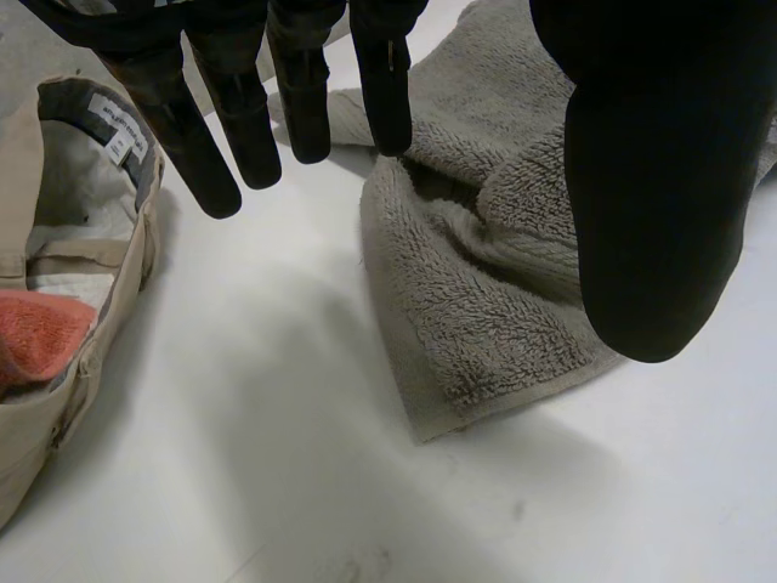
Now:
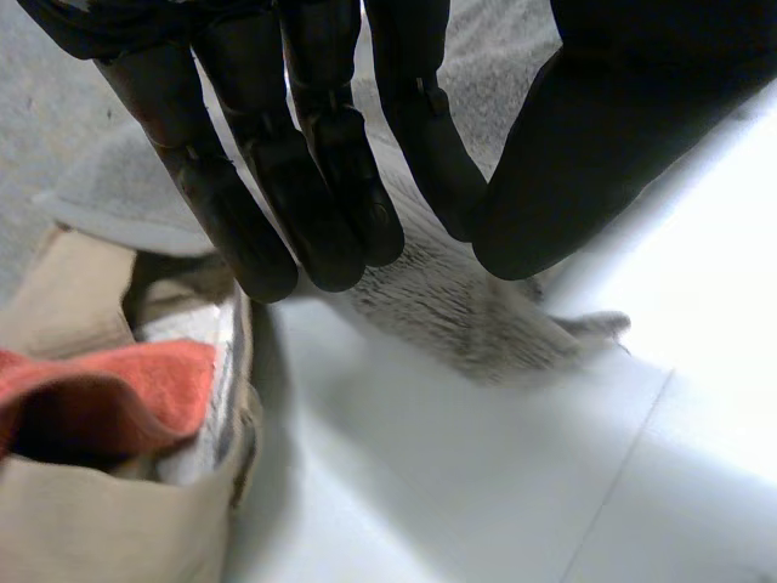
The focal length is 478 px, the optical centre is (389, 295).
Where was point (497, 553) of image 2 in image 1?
[236, 515]
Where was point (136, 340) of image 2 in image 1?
[27, 286]
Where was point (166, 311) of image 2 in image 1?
[66, 268]
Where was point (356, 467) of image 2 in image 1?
[166, 434]
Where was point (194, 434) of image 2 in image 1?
[48, 379]
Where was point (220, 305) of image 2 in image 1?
[116, 275]
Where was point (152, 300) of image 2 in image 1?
[54, 255]
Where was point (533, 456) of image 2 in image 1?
[291, 451]
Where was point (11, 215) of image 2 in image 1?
out of view
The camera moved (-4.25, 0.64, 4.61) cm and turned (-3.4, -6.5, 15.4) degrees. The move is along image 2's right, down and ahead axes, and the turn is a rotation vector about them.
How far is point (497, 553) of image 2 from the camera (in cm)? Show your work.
Same point in image 1: (236, 515)
Lens distortion: small
With the camera's turn undone = (236, 515) rotated by (3.4, 6.5, -15.4) degrees = (353, 501)
Disparity in x = 353 − 497 = -144 px
Pixels from centre = 353 − 389 = -36 px
Depth = (focal length × move right − pixels from centre × move ahead) ÷ disparity = (478 × (-4.25) − (-36) × 4.61) ÷ (-144) = (-2031.5 − (-165.96)) ÷ (-144) = -1865.54 ÷ (-144) = 13.0 cm
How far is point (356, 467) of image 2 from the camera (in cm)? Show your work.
Same point in image 1: (166, 434)
Lens distortion: small
With the camera's turn undone = (166, 434) rotated by (3.4, 6.5, -15.4) degrees = (270, 443)
Disparity in x = 270 − 356 = -86 px
Pixels from centre = 270 − 389 = -119 px
Depth = (focal length × move right − pixels from centre × move ahead) ÷ disparity = (478 × (-4.25) − (-119) × 4.61) ÷ (-86) = (-2031.5 − (-548.59)) ÷ (-86) = -1482.91 ÷ (-86) = 17.2 cm
